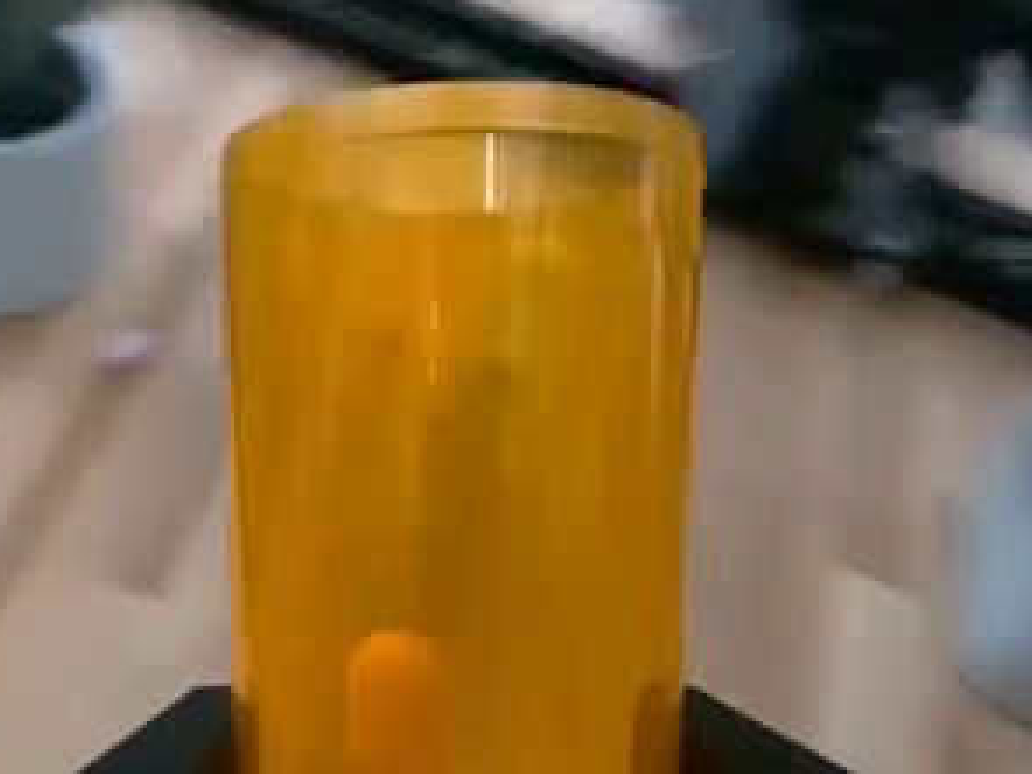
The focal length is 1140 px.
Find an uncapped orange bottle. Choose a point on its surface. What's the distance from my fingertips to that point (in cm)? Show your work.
Where the fingertips would meet: at (455, 746), depth ~ 11.0 cm
Uncapped orange bottle: at (449, 541), depth ~ 8.4 cm
Forward = object depth - fingertip depth = 8.4 - 11.0 = -2.6 cm
Right of the fingertips ~ -0.3 cm
Down from the fingertips ~ -2.0 cm
Total distance = sqrt(forward**2 + right**2 + down**2) = sqrt((-2.6)**2 + (-0.3)**2 + (-2.0)**2) = 3.3 cm
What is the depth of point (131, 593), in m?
0.366
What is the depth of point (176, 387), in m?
0.422
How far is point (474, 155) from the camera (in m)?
0.081
